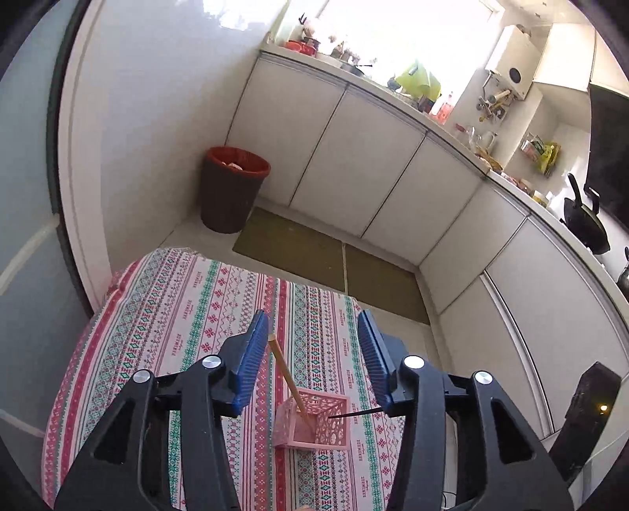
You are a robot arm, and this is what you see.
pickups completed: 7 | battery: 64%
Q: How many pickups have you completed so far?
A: 7 pickups
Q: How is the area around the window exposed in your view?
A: The window is overexposed, appearing almost pure white.
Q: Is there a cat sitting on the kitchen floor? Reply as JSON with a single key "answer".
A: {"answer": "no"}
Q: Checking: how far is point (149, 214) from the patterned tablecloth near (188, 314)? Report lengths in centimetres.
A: Somewhere around 42.4 cm.
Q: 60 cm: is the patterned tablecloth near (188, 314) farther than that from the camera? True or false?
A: False
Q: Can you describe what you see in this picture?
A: Your gripper is over a table with a striped, patterned cloth and a pink basket-like holder, in a kitchen with white cabinets, a dark bin and a bright window.
